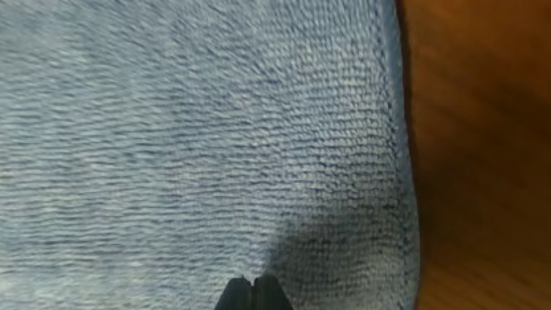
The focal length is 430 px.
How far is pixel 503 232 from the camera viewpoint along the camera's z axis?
9.8cm

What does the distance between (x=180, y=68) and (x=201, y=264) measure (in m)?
0.051

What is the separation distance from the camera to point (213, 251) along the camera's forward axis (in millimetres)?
112

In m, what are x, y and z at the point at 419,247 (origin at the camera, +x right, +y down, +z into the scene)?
(0.033, 0.021, 0.101)

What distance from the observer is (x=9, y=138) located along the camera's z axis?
0.117 m

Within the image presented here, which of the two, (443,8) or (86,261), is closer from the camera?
(443,8)

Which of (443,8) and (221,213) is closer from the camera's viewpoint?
(443,8)

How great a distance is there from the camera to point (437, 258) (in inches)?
4.05

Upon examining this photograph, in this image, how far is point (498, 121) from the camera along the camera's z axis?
9.1 cm

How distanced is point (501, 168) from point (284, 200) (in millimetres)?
47

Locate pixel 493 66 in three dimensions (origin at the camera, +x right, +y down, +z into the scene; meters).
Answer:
(0.043, -0.018, 0.088)

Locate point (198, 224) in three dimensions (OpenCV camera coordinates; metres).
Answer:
(-0.020, 0.018, 0.111)

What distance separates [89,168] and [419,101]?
8.5cm

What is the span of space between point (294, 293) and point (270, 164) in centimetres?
3.4

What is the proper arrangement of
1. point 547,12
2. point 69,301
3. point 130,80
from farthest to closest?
point 69,301
point 130,80
point 547,12

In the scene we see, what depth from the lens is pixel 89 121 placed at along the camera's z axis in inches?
4.32

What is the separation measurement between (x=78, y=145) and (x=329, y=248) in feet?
0.232

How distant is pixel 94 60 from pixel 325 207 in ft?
0.220

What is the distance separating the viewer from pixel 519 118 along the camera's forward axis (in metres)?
0.090

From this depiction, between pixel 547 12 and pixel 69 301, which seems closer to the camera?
pixel 547 12

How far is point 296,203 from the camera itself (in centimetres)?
10.3

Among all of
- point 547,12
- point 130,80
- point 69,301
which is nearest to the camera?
point 547,12

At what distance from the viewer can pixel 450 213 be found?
0.324 feet
